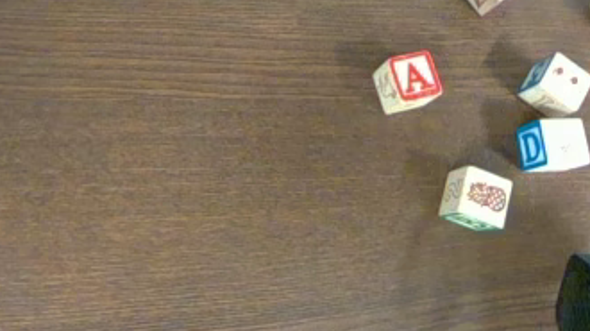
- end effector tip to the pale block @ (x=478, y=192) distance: 288 mm
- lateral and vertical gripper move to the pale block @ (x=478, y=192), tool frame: right by 122 mm, down by 142 mm
